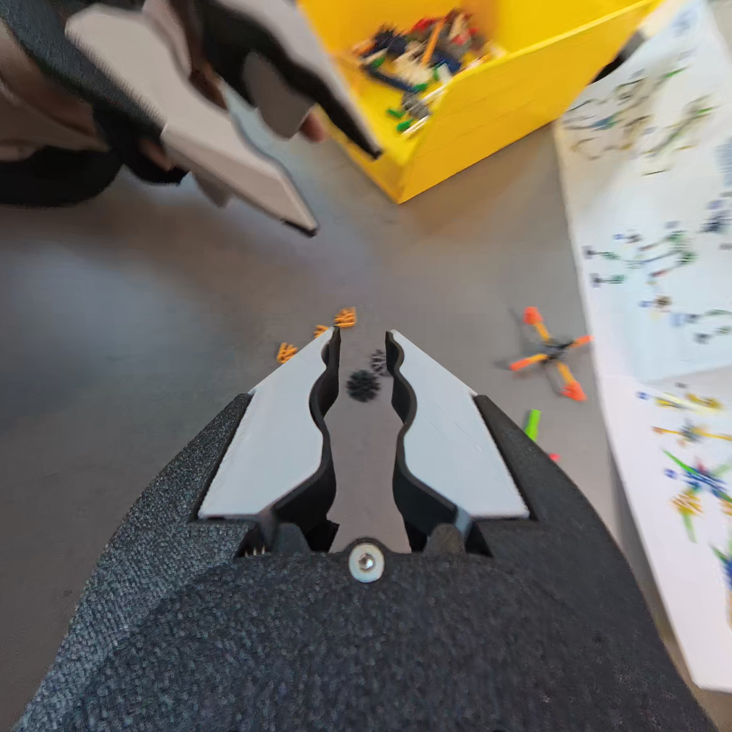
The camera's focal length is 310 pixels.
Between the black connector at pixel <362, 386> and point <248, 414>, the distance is 0.129 meters.
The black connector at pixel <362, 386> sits 0.213 meters from the camera.
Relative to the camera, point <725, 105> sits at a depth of 0.246 meters.
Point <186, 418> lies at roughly 0.190 meters from the camera.
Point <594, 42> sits 0.243 meters from the camera.
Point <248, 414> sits 0.088 meters from the camera.
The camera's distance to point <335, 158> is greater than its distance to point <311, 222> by 0.138 meters.
